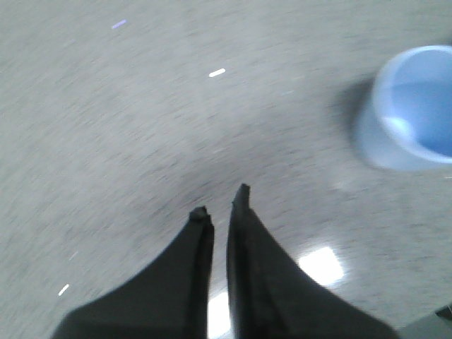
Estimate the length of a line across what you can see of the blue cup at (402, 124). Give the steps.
Real span: about 8.9 cm
Endpoints: (402, 52), (402, 170)
Span in the image = 170 - 52 = 118 px
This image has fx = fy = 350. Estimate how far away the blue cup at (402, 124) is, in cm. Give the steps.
Distance = focal length * real span / span in the image = 350 * 8.9 / 118 = 26.4 cm
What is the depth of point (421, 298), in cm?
28.6
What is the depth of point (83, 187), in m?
0.335
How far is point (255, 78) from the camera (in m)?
0.345
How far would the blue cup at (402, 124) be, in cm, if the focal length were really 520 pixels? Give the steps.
Distance = focal length * real span / span in the image = 520 * 8.9 / 118 = 39.2 cm
